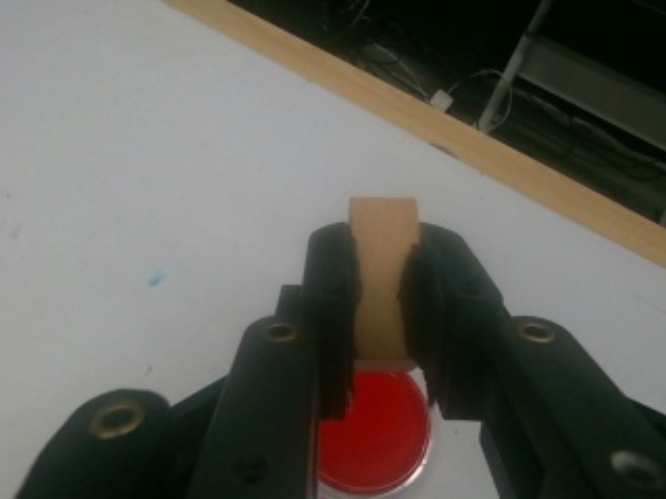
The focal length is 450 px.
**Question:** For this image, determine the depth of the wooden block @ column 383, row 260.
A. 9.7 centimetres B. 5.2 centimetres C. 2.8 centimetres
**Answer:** A

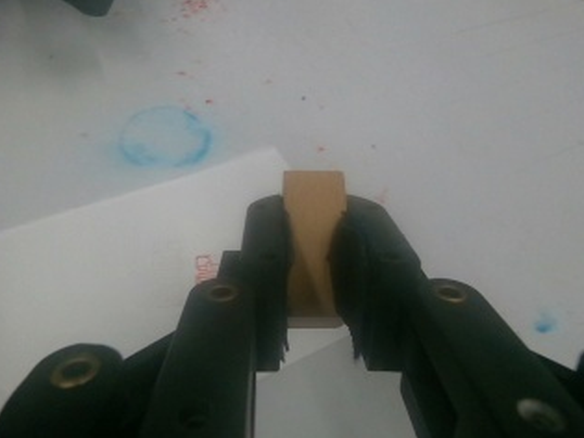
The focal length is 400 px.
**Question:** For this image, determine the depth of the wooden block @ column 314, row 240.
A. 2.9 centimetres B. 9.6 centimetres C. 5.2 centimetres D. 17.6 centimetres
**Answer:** B

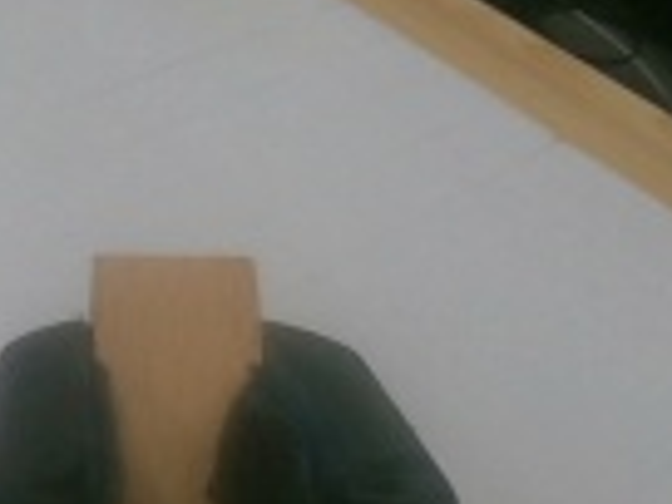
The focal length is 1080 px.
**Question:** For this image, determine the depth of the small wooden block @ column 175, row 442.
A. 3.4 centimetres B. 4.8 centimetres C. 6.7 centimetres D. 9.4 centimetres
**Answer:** D

